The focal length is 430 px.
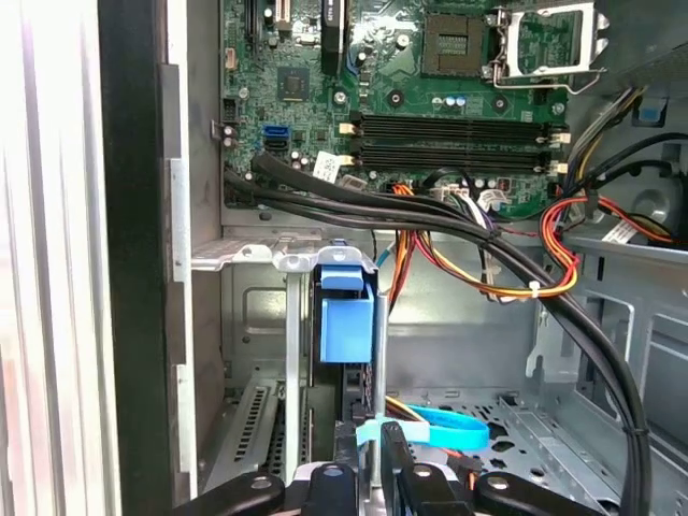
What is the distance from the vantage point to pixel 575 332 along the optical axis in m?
0.235

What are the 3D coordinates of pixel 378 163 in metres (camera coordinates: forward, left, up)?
(0.297, -0.024, 0.069)

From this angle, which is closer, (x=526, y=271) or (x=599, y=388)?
(x=526, y=271)

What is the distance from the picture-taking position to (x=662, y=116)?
0.318 metres

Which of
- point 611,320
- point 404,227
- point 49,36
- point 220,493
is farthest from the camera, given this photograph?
point 611,320

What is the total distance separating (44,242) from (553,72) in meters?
0.306

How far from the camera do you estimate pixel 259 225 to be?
1.017 feet

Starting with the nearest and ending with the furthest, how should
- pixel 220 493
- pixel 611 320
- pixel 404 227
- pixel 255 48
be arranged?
pixel 220 493 → pixel 404 227 → pixel 255 48 → pixel 611 320

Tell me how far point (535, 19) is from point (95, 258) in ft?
1.034

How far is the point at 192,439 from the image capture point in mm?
167

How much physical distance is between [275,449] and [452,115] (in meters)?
0.249

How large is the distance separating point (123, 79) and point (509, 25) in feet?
0.854

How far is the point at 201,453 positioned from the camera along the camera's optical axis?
237 mm

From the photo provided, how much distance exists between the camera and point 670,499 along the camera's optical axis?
0.211 metres

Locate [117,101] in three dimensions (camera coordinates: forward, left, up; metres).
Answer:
(0.141, 0.076, 0.054)

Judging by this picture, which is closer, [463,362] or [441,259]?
[441,259]

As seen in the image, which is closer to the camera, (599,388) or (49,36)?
(49,36)

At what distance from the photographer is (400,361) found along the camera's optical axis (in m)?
0.343

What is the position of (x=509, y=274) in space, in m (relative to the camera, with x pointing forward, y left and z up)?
(0.327, -0.127, -0.009)

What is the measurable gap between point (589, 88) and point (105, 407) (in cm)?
34.9

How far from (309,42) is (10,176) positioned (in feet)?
0.688

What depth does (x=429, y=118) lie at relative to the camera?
0.964 ft

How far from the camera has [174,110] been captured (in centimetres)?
14.8
